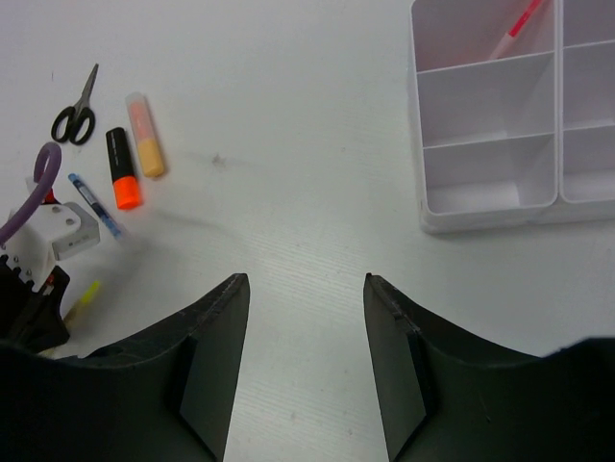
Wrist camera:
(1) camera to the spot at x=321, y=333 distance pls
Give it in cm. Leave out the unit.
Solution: 35.8
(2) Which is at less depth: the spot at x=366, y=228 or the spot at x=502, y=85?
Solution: spot at x=502, y=85
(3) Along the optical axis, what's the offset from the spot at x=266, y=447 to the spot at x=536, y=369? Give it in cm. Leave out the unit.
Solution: -30.3
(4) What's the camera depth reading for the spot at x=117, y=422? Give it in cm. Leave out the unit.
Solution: 5.6
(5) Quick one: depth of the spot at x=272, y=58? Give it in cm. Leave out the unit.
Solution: 44.3
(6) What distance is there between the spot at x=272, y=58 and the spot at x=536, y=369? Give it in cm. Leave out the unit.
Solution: 46.1
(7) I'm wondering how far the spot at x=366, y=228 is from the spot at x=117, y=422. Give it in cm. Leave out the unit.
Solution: 33.0
